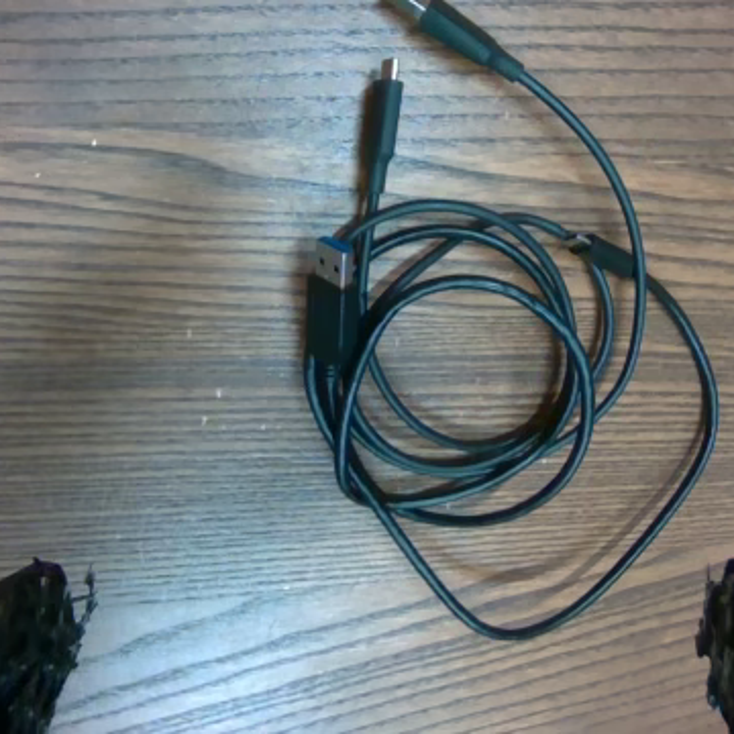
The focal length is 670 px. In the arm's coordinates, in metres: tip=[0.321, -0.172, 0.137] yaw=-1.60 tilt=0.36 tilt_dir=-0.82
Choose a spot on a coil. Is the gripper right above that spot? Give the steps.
Coil: pixel (343, 408)
Spot straight below the gripper: (290, 382)
Gap right in the picture ≈ 0.015 m
Gap up in the picture ≈ -0.006 m
Picture right, in the arm's axes = (cos(yaw), sin(yaw)) = (cos(-1.60), sin(-1.60)) = (-0.029, -1.000)
Picture up, in the arm's axes = (-sin(yaw), cos(yaw)) = (1.000, -0.029)
Move = gap right × picture right + gap up × picture up = 0.015 × (-0.029, -1.000) + (-0.006) × (1.000, -0.029) = (-0.006, -0.015) m
Target = tip + move = (0.321, -0.172) + (-0.006, -0.015) = (0.315, -0.187) m
Length of the move = √((-0.006)² + (-0.015)²) = 0.016 m
Lined up (within 0.02 m)? 0.016 < 0.02, so yes
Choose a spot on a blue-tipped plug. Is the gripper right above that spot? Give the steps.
Blue-tipped plug: pixel (331, 276)
Spot straight below the gripper: (290, 382)
Gap right in the picture ≈ 0.010 m
Gap up in the picture ≈ 0.039 m
Picture right, in the arm's axes = (cos(yaw), sin(yaw)) = (cos(-1.60), sin(-1.60)) = (-0.029, -1.000)
Picture up, in the arm's axes = (-sin(yaw), cos(yaw)) = (1.000, -0.029)
Move = gap right × picture right + gap up × picture up = 0.010 × (-0.029, -1.000) + 0.039 × (1.000, -0.029) = (0.039, -0.011) m
Target = tip + move = (0.321, -0.172) + (0.039, -0.011) = (0.360, -0.183) m
Length of the move = √(0.039² + (-0.011)²) = 0.041 m
Lined up (within 0.02 m)? 0.041 ≥ 0.02, so no
